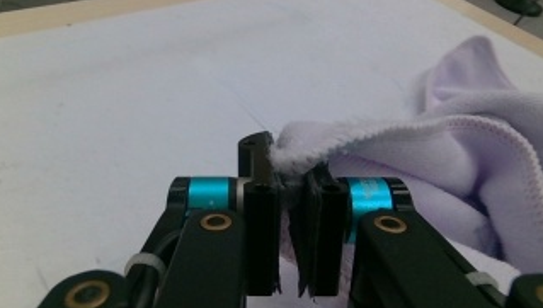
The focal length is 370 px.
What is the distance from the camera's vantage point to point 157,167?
0.204 m

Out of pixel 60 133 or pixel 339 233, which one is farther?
pixel 60 133

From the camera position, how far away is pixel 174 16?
1.039 feet

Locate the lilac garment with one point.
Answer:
(428, 154)

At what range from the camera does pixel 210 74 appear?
0.889ft

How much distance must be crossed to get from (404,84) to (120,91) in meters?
0.224

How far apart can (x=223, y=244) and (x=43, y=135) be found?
0.188 metres

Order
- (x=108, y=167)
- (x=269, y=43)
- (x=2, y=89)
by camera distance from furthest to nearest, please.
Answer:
(x=269, y=43)
(x=2, y=89)
(x=108, y=167)

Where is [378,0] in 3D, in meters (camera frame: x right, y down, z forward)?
(0.120, -0.173, 0.421)

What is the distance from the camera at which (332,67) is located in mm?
310

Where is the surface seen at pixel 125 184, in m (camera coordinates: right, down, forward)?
(-0.078, 0.016, 0.193)

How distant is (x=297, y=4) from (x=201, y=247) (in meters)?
0.359

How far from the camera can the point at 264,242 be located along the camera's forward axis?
0.262 ft

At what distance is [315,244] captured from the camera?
0.262 ft

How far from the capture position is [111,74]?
24.9 cm

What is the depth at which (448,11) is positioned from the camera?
0.441 m

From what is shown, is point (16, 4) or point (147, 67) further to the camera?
point (16, 4)

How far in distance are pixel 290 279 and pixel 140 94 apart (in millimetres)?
154
